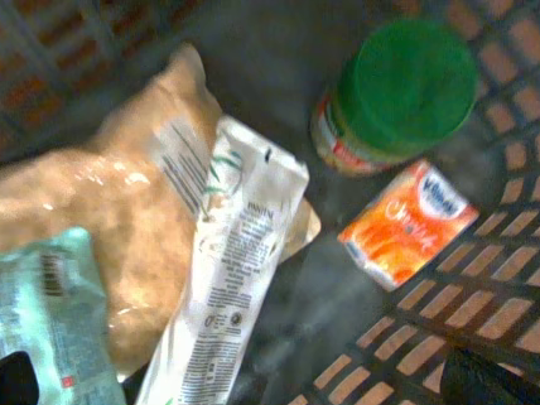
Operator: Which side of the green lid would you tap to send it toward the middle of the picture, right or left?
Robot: Right.
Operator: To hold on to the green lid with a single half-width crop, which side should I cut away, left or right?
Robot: Left.
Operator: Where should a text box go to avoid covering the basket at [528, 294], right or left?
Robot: Left.
